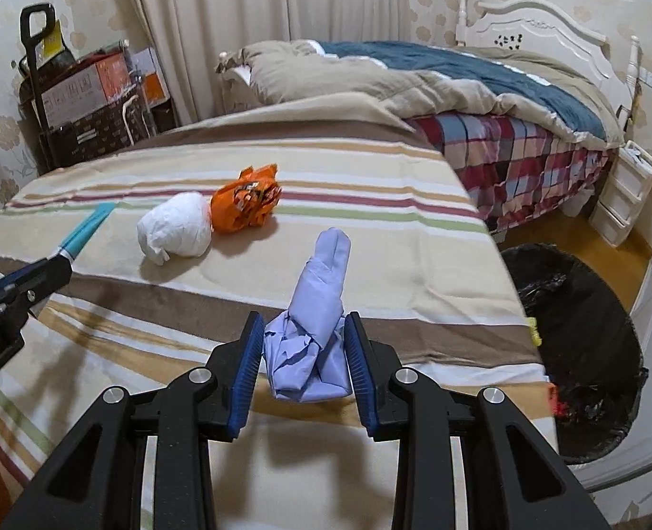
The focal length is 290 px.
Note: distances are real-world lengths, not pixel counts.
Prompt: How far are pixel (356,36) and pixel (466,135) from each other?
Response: ~192.3 centimeters

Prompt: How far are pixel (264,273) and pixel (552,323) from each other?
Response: ~38.5 centimeters

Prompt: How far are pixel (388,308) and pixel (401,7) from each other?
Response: ~267.2 centimeters

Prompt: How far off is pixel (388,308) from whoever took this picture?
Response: ~17.3 centimeters

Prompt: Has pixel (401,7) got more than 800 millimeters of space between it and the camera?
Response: yep

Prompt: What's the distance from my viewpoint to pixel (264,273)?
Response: ~19.5 centimeters

